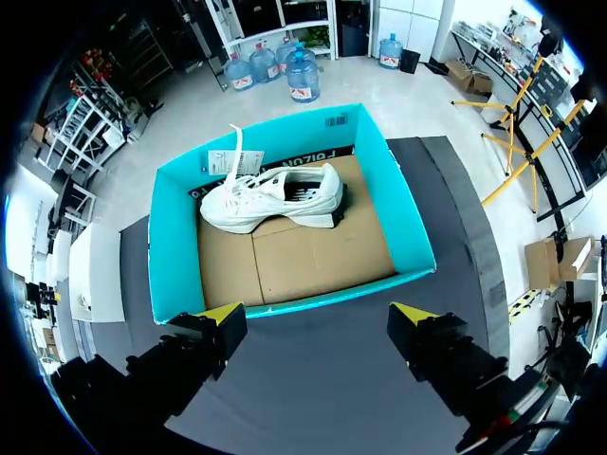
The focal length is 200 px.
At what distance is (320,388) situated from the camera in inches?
11.91

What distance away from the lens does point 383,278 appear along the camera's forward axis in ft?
1.13

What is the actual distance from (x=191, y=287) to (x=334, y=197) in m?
0.32

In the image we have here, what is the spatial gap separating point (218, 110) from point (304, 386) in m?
2.31

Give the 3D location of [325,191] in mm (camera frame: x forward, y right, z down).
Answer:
(287, 12, -62)

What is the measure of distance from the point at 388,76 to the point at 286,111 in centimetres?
125.9

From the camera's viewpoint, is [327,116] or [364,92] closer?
[327,116]

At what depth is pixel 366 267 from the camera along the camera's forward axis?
0.35 meters

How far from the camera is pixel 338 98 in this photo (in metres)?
1.51

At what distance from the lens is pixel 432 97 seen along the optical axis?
148.2 cm

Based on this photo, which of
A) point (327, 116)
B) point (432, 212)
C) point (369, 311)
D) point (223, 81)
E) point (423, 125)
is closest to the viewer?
point (327, 116)

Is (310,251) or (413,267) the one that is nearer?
(413,267)

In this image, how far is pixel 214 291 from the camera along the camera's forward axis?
36.2 cm

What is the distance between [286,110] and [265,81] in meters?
0.68

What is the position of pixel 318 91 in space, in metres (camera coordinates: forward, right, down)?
(1.467, 0.004, -1.277)

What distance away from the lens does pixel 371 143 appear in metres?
0.30

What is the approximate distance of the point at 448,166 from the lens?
15.95 inches

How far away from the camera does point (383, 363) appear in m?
0.31

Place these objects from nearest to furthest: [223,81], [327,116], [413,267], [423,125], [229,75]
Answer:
[413,267] < [327,116] < [423,125] < [229,75] < [223,81]

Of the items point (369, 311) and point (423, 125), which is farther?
point (423, 125)

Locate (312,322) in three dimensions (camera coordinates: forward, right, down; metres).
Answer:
(0.341, -0.010, 0.165)

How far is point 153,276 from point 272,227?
0.25 metres

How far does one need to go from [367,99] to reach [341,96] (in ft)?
0.78
